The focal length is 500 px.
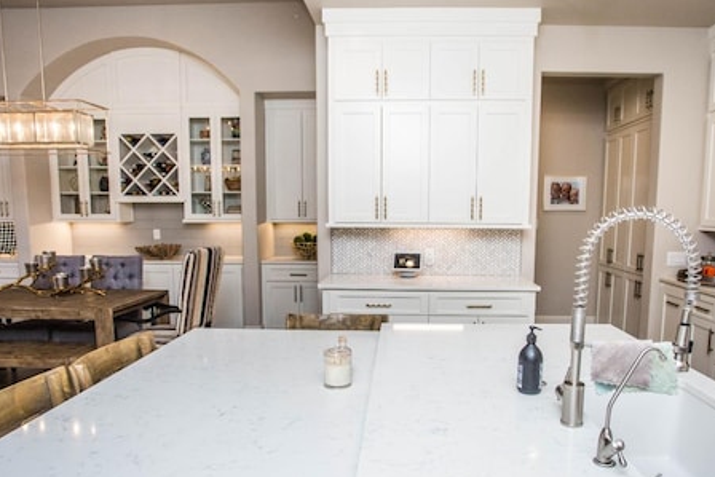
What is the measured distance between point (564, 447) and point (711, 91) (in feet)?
12.6

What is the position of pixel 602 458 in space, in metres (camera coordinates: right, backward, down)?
(0.50, -0.95, 0.45)

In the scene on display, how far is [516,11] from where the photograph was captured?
3.70 metres

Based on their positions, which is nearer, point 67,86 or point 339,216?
point 339,216

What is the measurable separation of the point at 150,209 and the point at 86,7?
6.57 ft

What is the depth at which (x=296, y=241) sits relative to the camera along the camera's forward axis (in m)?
5.19

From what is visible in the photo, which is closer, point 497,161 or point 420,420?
point 420,420

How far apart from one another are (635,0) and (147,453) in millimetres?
3879

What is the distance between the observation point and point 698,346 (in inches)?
129

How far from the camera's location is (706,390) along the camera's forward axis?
53.2 inches

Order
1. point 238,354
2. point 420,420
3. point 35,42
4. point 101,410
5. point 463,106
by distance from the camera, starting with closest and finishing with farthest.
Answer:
point 420,420 → point 101,410 → point 238,354 → point 463,106 → point 35,42

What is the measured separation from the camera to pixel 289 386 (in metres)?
1.60

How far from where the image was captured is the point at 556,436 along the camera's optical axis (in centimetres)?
109

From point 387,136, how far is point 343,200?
23.0 inches

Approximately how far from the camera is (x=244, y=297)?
503 centimetres

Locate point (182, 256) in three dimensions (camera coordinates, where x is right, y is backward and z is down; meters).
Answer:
(-1.90, -5.65, 0.21)

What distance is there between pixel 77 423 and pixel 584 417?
4.32 ft

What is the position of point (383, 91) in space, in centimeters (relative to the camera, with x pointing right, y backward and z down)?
(21, -386, -109)

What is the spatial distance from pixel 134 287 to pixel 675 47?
4.83 metres

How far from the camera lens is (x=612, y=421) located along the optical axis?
135 centimetres

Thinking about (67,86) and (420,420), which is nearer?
(420,420)

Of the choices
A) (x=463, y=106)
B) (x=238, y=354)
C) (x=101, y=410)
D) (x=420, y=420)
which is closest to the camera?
(x=420, y=420)

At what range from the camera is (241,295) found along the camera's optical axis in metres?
5.14
